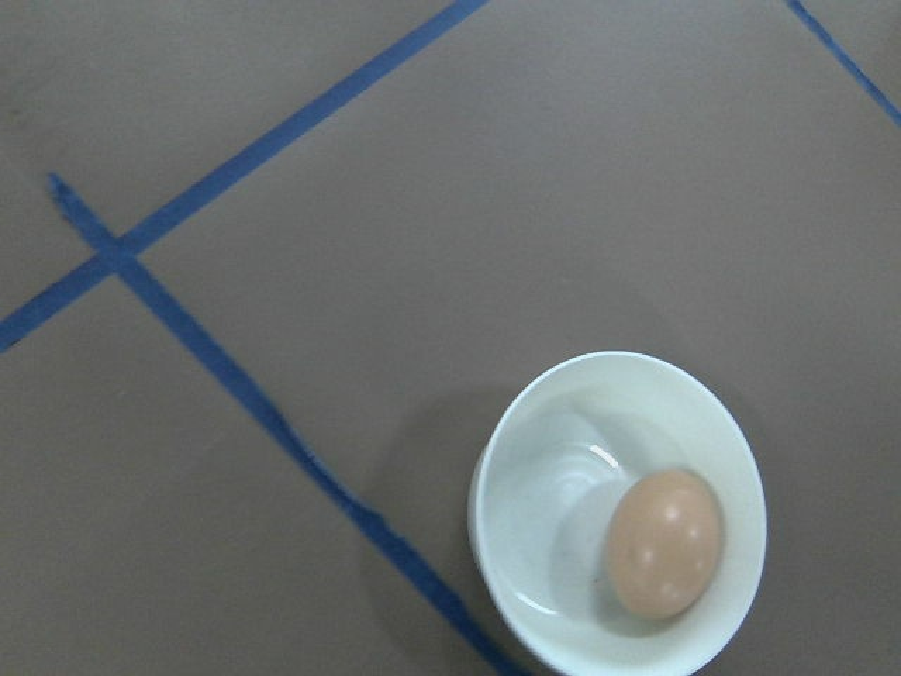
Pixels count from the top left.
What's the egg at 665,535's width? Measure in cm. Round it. 5 centimetres
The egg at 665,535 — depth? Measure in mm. 263 millimetres
